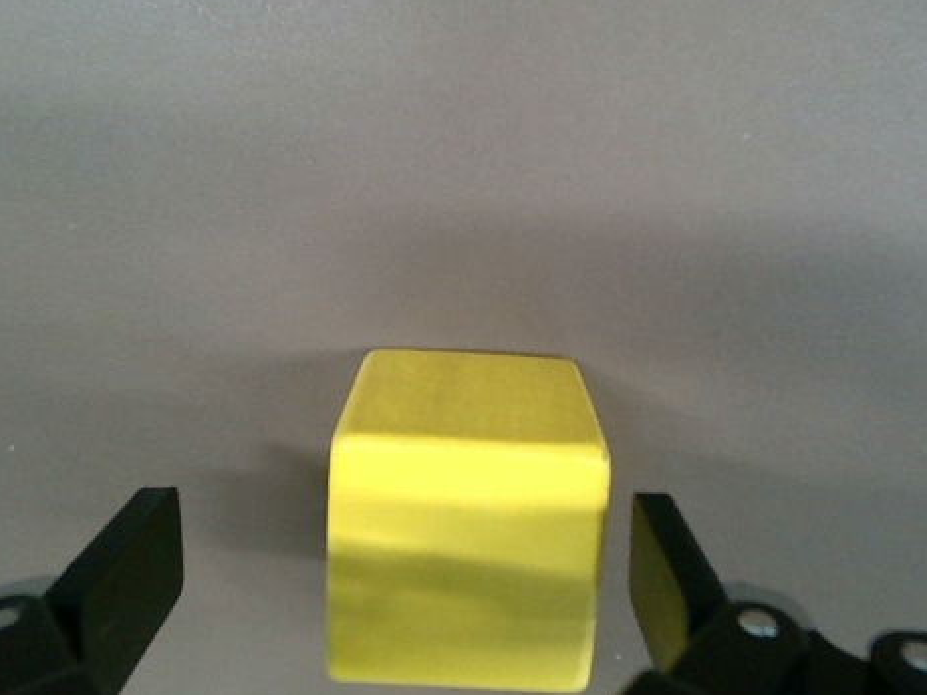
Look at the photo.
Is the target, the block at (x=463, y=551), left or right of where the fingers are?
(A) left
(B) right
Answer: B
